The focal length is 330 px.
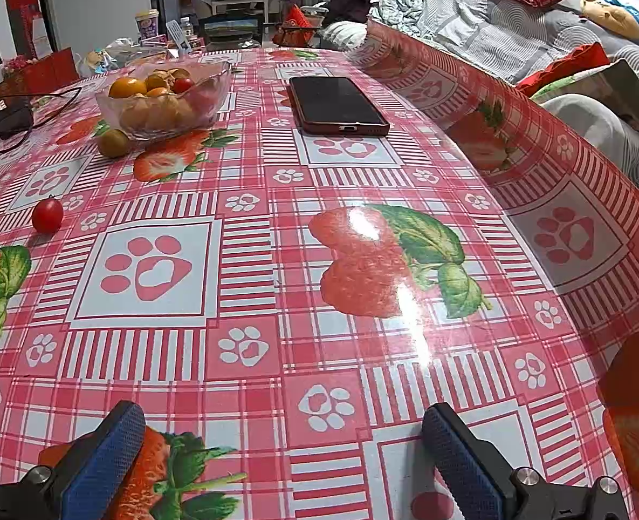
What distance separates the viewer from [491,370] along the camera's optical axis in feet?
0.41

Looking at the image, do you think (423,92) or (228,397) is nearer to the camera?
(228,397)

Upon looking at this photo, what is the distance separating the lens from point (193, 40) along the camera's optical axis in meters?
1.07

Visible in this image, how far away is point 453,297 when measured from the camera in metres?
0.15

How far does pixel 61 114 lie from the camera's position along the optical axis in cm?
34.3

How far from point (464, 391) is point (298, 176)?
16.1 cm

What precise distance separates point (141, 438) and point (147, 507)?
0.03 m

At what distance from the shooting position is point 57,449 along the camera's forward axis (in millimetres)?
81

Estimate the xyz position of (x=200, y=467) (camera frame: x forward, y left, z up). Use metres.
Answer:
(0.090, 0.039, -0.068)

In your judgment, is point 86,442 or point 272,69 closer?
point 86,442

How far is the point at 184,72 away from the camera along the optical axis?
28.2cm

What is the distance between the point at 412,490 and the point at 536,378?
80 mm

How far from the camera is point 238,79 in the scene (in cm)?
38.6

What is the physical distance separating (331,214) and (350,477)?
5.28 inches

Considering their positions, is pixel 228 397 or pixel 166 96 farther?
pixel 166 96

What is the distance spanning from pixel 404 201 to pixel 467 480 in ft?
0.54

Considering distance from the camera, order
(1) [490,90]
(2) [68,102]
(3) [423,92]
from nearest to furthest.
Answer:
(1) [490,90] < (3) [423,92] < (2) [68,102]

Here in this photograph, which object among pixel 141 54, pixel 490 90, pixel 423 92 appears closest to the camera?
pixel 490 90

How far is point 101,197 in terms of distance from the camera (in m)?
0.19

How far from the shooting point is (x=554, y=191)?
0.19 metres

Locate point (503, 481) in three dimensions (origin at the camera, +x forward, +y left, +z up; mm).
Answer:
(60, -48, -52)

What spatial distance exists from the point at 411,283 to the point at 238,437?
103mm

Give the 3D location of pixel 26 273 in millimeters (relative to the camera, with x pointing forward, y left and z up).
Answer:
(141, 172, -1)
